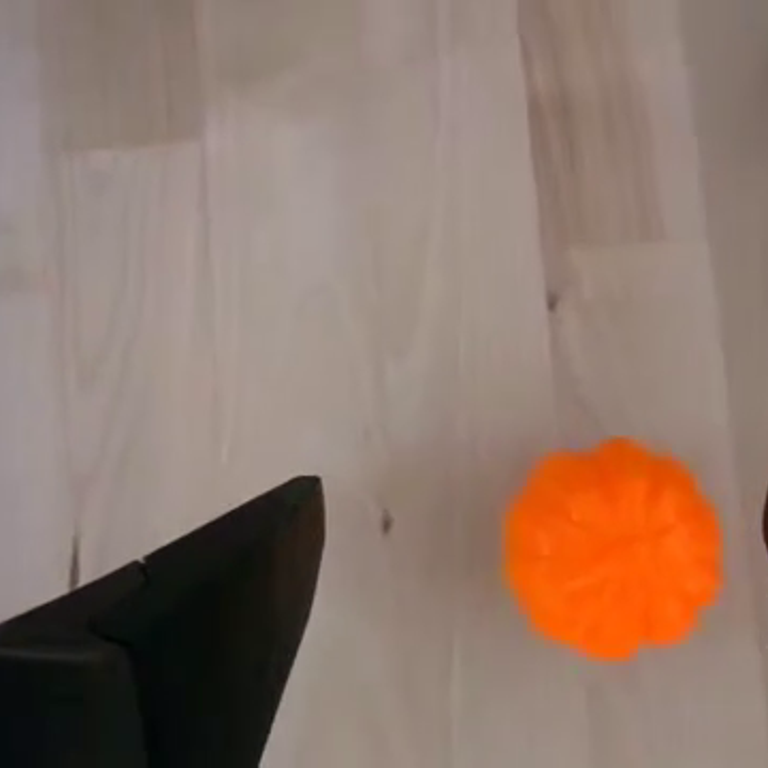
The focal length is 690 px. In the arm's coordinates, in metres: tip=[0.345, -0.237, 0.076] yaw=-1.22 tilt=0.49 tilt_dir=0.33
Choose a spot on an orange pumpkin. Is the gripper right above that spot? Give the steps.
Orange pumpkin: at (611, 547)
Going straight down, the gripper lands at: (505, 503)
Offset right in the image: about 0.022 m
Offset up in the image: about -0.009 m
Image right, in the arm's axes = (cos(yaw), sin(yaw)) = (cos(-1.22), sin(-1.22)) = (0.344, -0.939)
Image up, in the arm's axes = (-sin(yaw), cos(yaw)) = (0.939, 0.344)
Move = offset right * image right + offset up * image up = 0.022 * (0.344, -0.939) + (-0.009) * (0.939, 0.344) = (-0.001, -0.024) m
Target = tip + move = (0.345, -0.237) + (-0.001, -0.024) = (0.344, -0.261) m
Length of the move = sqrt((-0.001)^2 + (-0.024)^2) = 0.024 m
Lined up (within 0.02 m)? 0.024 >= 0.02, so no
